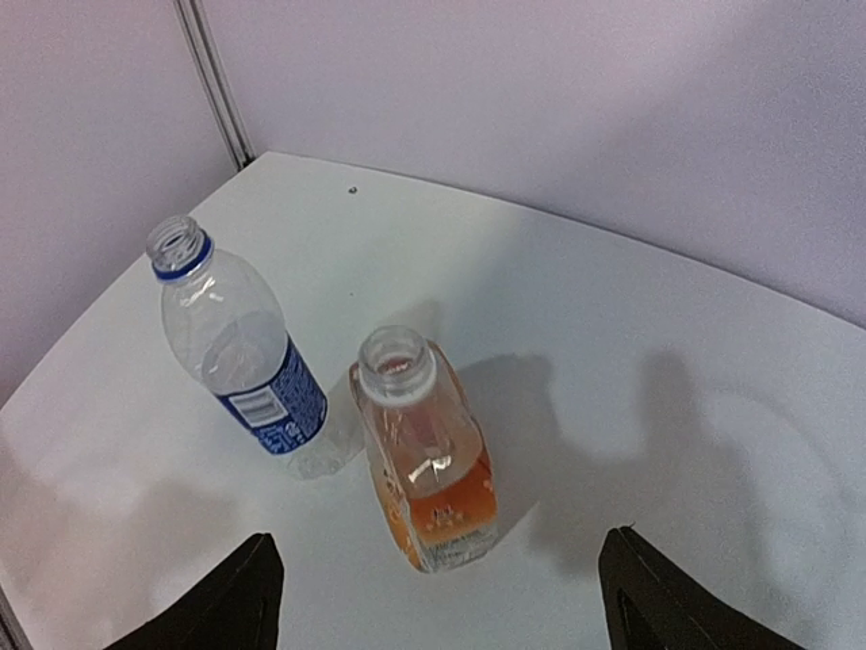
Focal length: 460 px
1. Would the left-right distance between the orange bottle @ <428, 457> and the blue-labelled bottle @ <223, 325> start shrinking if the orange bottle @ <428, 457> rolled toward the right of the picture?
No
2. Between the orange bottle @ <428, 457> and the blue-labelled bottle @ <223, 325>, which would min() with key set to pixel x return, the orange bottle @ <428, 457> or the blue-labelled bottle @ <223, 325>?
The blue-labelled bottle
